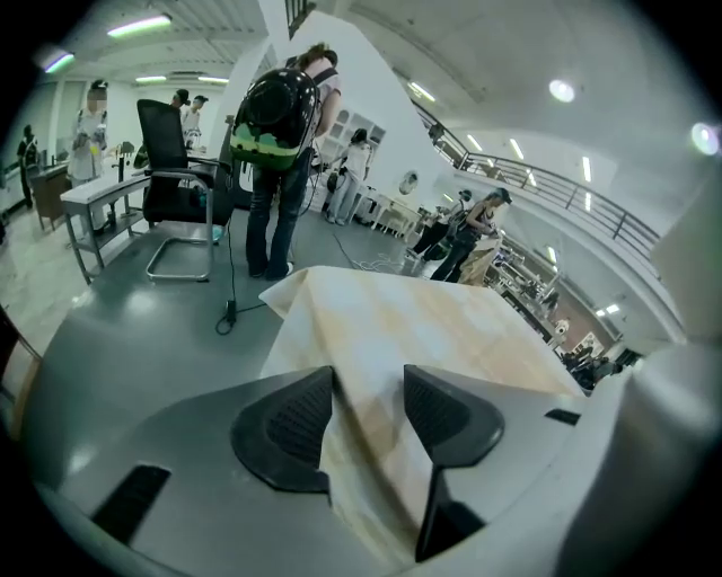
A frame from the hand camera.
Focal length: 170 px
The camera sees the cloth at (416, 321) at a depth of 0.18 metres.
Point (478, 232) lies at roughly 1.77 metres from the camera.
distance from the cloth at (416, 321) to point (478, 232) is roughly 2.17 metres
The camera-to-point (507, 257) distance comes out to 3.44 metres.
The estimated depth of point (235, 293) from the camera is 0.91 metres.
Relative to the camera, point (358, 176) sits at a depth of 2.42 metres.
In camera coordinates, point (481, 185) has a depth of 3.97 metres.
